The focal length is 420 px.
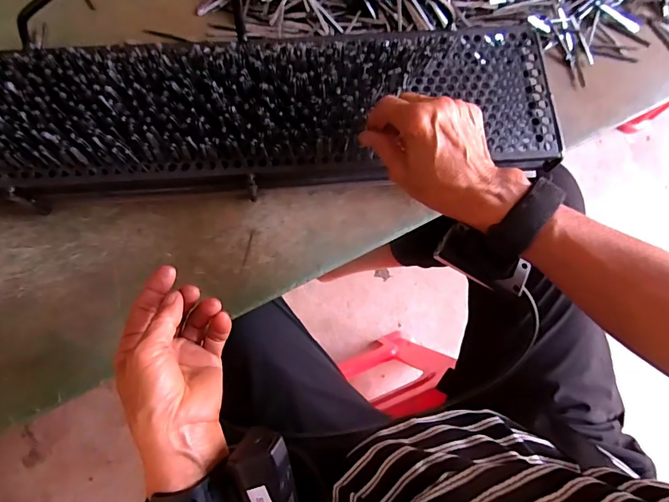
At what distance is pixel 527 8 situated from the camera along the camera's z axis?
0.509m

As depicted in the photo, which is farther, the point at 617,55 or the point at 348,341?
the point at 348,341

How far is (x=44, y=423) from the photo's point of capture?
894 mm

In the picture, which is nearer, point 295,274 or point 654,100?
point 295,274

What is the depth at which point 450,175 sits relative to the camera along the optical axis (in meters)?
0.308

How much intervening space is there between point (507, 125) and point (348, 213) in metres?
0.177

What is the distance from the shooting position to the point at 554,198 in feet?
0.990

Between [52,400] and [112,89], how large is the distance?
0.967 ft

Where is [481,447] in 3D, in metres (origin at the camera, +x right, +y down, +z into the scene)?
(0.122, 0.164, 0.357)

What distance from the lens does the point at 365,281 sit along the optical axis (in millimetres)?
1021

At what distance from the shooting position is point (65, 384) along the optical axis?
37.6 cm

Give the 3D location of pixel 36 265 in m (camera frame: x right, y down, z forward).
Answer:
(-0.304, 0.014, 0.405)

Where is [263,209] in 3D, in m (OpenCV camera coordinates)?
(-0.077, -0.045, 0.445)

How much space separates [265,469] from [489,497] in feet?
0.503

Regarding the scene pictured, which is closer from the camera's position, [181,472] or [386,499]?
[181,472]

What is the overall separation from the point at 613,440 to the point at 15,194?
617 millimetres

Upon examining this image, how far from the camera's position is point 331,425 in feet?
1.443

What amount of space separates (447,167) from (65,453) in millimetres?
1013

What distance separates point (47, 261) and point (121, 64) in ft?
0.687

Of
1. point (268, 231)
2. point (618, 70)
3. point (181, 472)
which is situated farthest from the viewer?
point (618, 70)

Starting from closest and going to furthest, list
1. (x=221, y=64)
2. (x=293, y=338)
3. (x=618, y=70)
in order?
(x=221, y=64)
(x=293, y=338)
(x=618, y=70)

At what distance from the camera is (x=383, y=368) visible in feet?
3.267

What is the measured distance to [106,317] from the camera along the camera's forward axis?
0.402 meters
